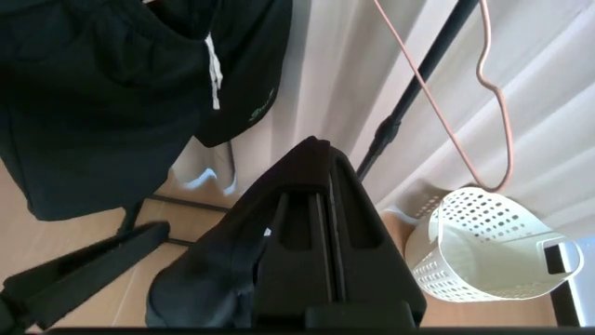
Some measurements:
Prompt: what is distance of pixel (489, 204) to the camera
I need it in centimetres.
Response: 114.2cm

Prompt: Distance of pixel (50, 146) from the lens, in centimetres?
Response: 40.0cm

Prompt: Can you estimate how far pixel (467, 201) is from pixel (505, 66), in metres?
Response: 0.700m

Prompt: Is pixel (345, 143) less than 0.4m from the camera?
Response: No

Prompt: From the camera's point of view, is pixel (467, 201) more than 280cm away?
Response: No

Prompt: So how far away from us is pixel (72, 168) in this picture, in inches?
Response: 17.5in

